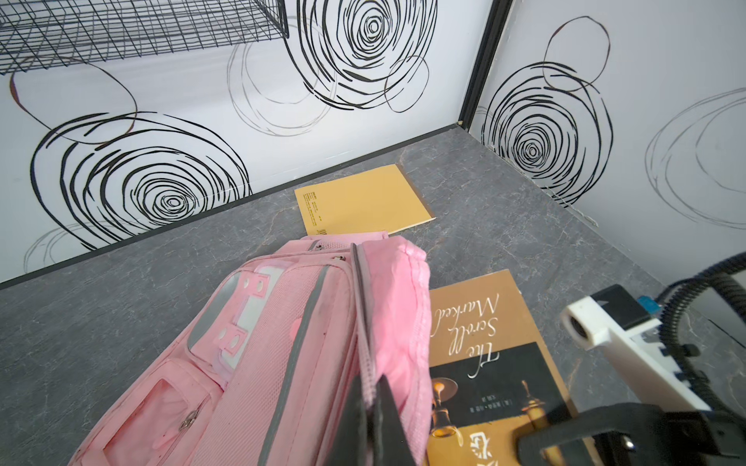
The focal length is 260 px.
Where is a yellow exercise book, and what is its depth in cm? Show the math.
Pixel: (369, 201)
Edge pixels: (304, 221), (416, 192)
Size in the image = √((416 - 304)² + (221 - 192)²) = 116 px
Actual size ≈ 24.7 cm
Distance = focal length × actual size / size in the image = 260 × 24.7 / 116 = 55.4 cm
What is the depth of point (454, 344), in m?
0.237
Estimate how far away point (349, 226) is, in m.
0.513
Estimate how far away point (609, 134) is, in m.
0.501
